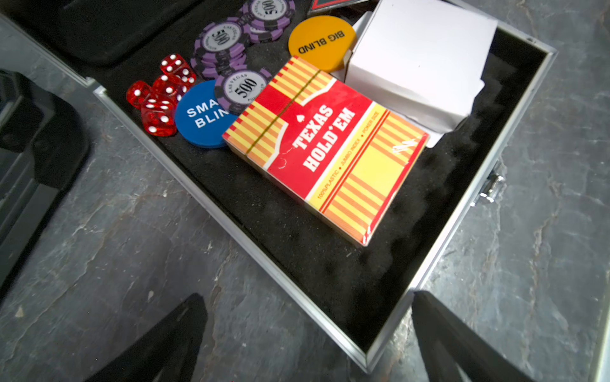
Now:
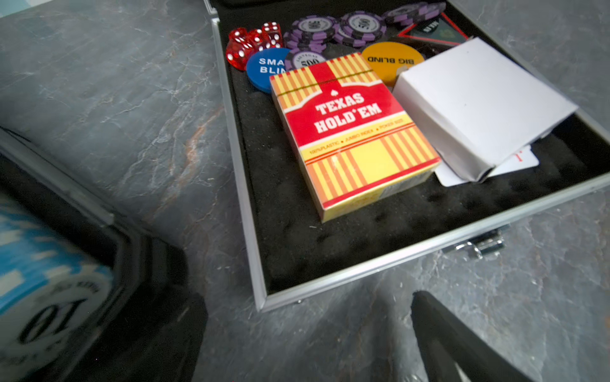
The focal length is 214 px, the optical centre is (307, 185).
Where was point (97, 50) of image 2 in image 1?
out of view
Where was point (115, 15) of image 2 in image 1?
out of view
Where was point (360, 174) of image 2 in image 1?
moved
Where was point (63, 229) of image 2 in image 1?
out of view
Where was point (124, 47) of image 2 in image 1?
out of view
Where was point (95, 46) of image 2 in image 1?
out of view
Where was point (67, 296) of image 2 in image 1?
out of view
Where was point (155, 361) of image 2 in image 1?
on the gripper
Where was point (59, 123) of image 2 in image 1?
out of view
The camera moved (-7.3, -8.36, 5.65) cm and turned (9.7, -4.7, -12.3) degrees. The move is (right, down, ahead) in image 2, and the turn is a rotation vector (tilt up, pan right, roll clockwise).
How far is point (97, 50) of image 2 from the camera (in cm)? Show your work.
In image 1: out of view, so can't triangulate
Estimated depth ≈ 20.8 cm
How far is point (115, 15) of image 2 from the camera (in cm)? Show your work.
In image 1: out of view, so can't triangulate
Estimated depth ≈ 23.6 cm
